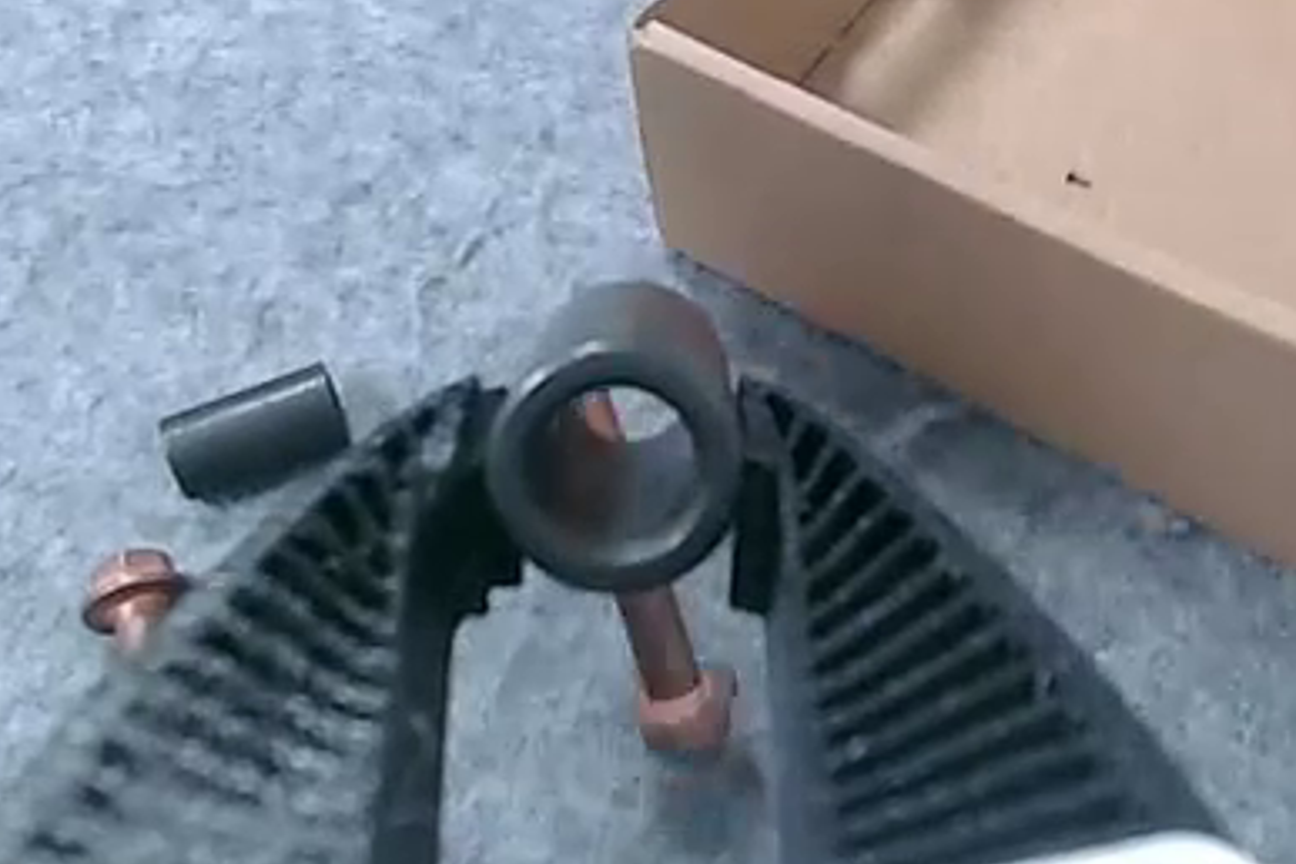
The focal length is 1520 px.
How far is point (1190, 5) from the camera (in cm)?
38.6
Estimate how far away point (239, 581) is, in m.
0.10
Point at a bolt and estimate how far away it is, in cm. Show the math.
Position in the image: (138, 584)
Endpoints: (101, 632), (162, 552)
Span in the image = √((162 − 101)² + (632 − 552)²) = 101 px
Physical span ≈ 1.9 cm
Depth = focal length × physical span ÷ span in the image = 1520 × 1.9 ÷ 101 = 28.6 cm
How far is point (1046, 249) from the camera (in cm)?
26.5
